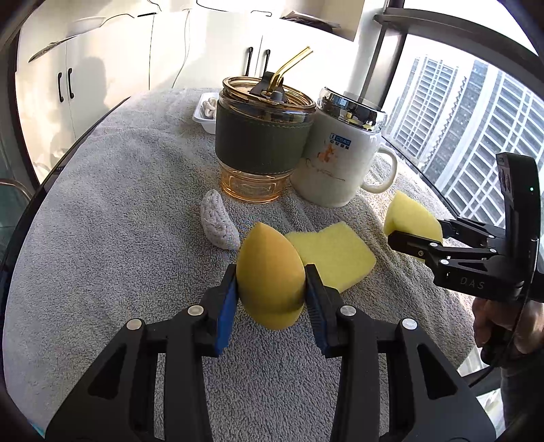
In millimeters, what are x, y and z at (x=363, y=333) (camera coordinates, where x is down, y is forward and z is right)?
(41, 60, 33)

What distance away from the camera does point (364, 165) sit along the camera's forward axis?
196 millimetres

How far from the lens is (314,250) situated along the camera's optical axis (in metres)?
0.153

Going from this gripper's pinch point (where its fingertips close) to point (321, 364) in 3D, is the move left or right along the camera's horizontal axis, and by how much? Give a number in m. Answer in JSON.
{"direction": "right", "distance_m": 0.036}

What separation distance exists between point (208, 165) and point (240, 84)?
0.366ft

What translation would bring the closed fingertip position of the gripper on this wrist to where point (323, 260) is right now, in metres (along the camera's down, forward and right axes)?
(-0.003, 0.018, 0.039)

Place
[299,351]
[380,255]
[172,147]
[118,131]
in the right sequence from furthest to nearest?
[118,131] → [172,147] → [380,255] → [299,351]

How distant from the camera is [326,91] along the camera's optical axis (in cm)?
17.1

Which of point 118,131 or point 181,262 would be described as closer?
point 181,262

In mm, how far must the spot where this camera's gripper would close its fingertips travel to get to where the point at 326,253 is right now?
49

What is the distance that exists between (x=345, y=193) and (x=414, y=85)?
38.32 inches

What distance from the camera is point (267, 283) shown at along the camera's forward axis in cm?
9.2

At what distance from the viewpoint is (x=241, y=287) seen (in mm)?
98

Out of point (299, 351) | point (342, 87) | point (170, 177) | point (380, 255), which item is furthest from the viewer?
point (342, 87)

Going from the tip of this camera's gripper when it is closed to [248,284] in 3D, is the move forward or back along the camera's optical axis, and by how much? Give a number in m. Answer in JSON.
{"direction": "back", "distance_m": 0.036}

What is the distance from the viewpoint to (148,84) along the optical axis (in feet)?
1.757

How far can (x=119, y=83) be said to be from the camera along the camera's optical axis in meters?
0.484

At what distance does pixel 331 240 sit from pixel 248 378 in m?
0.120

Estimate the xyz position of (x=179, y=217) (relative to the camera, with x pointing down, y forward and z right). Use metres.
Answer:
(0.000, 0.182, -0.084)

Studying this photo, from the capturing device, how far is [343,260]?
152 mm

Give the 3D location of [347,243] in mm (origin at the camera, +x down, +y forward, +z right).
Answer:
(22, 165, 65)

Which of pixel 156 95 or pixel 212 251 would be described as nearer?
pixel 212 251

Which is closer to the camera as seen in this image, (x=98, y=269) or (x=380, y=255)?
(x=98, y=269)

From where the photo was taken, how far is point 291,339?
12.7cm

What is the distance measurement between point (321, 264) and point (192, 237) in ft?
0.352

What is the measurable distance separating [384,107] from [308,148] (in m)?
0.807

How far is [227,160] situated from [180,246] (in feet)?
0.276
